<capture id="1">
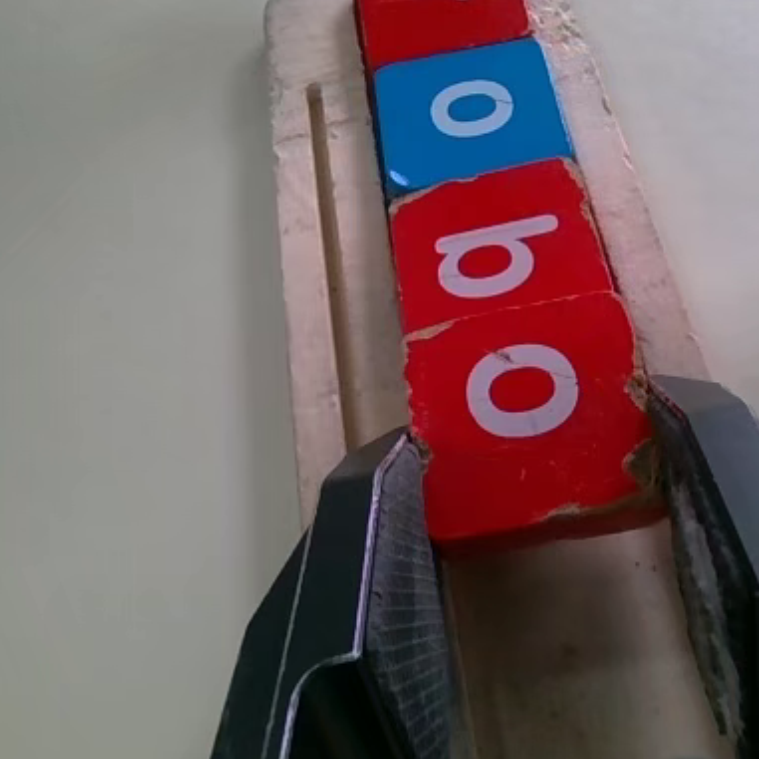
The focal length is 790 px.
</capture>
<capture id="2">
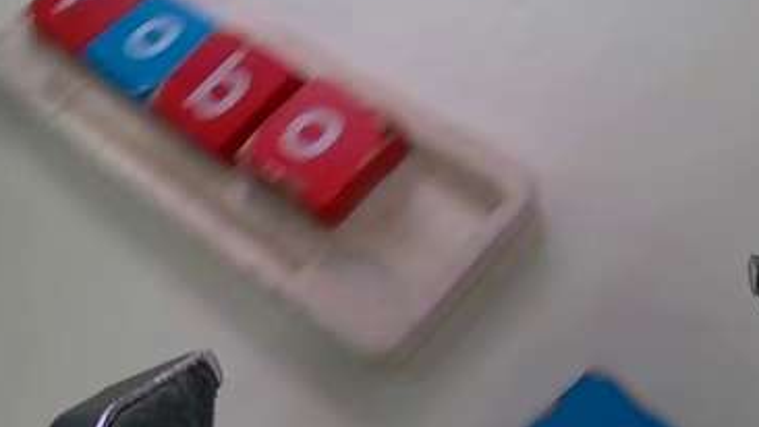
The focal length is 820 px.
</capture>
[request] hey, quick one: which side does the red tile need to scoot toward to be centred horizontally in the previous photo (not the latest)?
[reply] left
